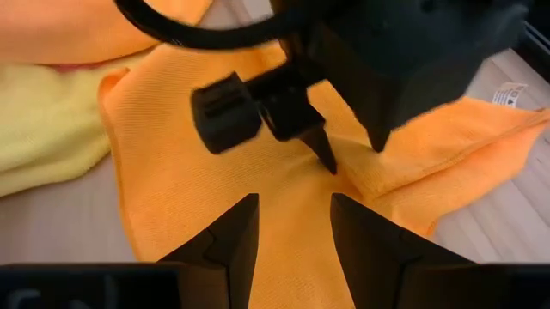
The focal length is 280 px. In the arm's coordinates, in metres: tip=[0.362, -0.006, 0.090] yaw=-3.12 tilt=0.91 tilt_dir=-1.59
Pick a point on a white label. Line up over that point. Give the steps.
White label: pixel (511, 93)
Where the gripper would land: (280, 257)
Offset right in the picture ≈ 0.253 m
Offset up in the picture ≈ 0.177 m
Picture right, in the arm's axes = (cos(yaw), sin(yaw)) = (cos(-3.12), sin(-3.12)) = (-1.000, -0.022)
Picture up, in the arm's axes = (-sin(yaw), cos(yaw)) = (0.022, -1.000)
Move = offset right · picture right + offset up · picture up = 0.253 · (-1.000, -0.022) + 0.177 · (0.022, -1.000) = (-0.249, -0.183) m
Target = tip + move = (0.362, -0.006) + (-0.249, -0.183) = (0.113, -0.189) m
Distance to move = √((-0.249)² + (-0.183)²) = 0.309 m
Already lined up (within 0.02 m)? 0.309 ≥ 0.02, so no
